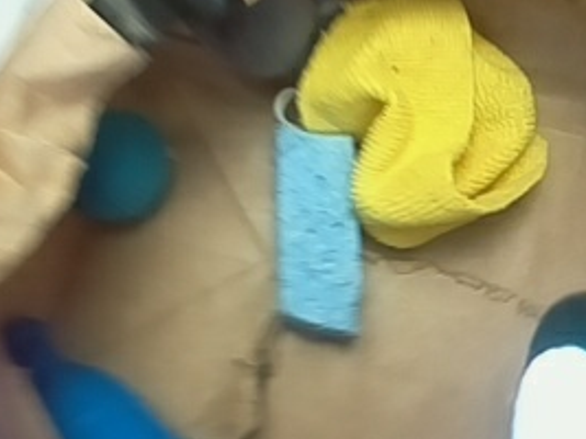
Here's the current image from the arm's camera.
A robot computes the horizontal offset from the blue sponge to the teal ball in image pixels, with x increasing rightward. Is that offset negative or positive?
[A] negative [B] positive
[A]

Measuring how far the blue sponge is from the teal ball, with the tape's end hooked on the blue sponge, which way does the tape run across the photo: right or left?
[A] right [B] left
[B]

